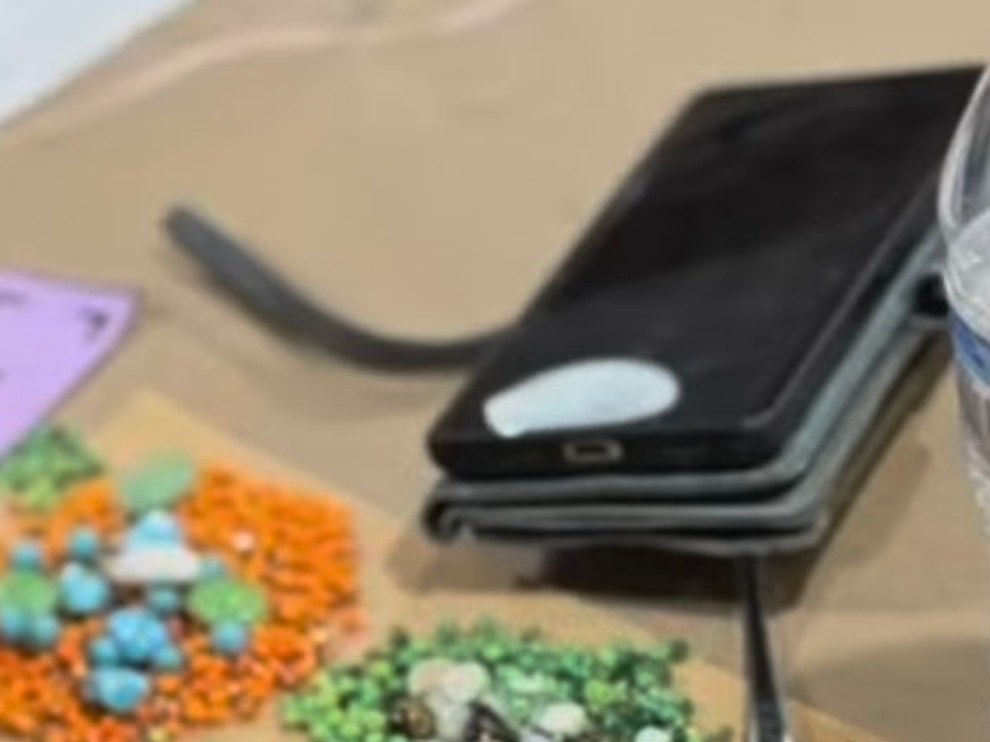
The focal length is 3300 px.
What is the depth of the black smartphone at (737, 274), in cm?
106.1
